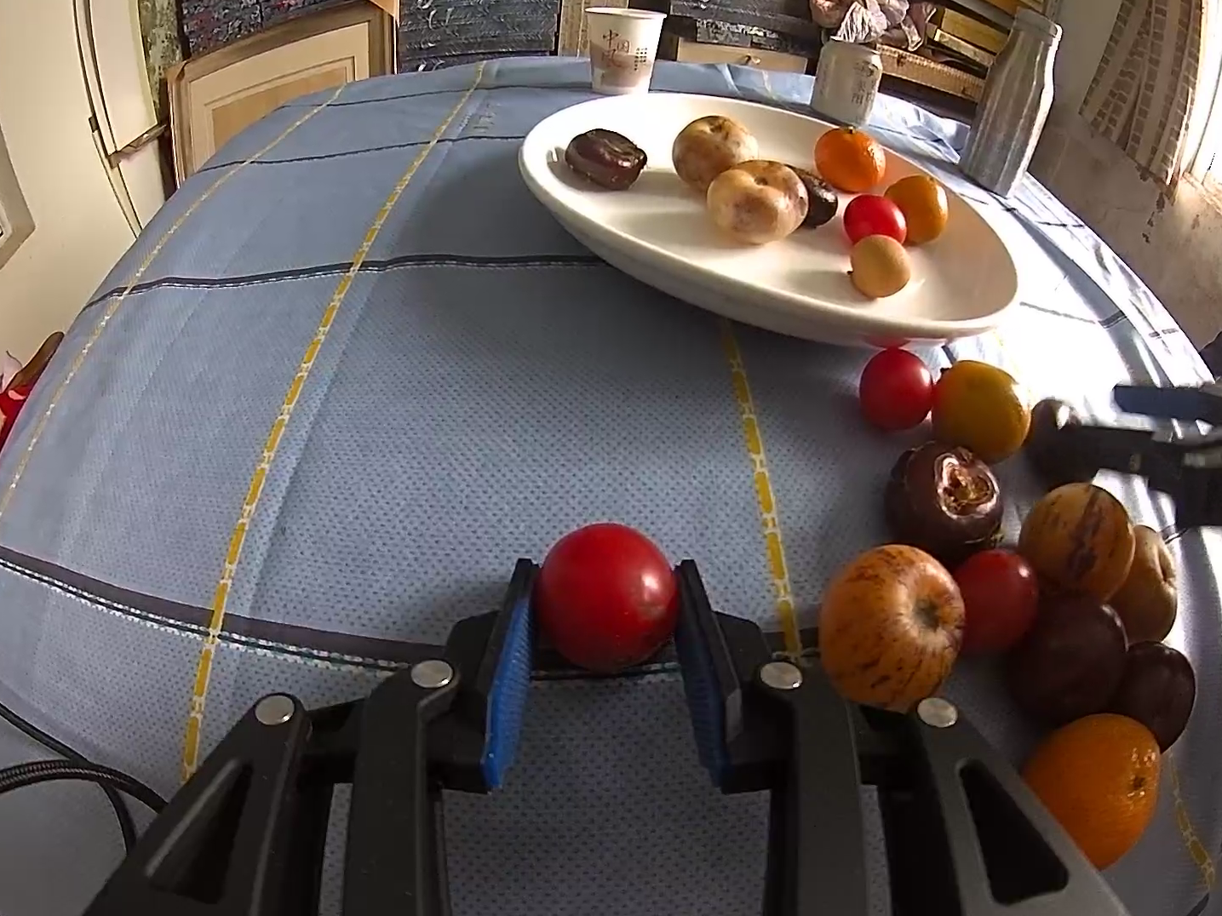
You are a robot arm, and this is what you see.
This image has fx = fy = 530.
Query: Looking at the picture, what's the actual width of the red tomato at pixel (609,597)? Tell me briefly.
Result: The breadth of the red tomato at pixel (609,597) is about 2.9 cm.
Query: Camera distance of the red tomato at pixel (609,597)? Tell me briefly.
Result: The red tomato at pixel (609,597) lies at roughly 9.9 cm from the camera.
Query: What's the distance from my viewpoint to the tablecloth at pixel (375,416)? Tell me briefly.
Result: The tablecloth at pixel (375,416) has a depth from the camera of 15.9 cm.
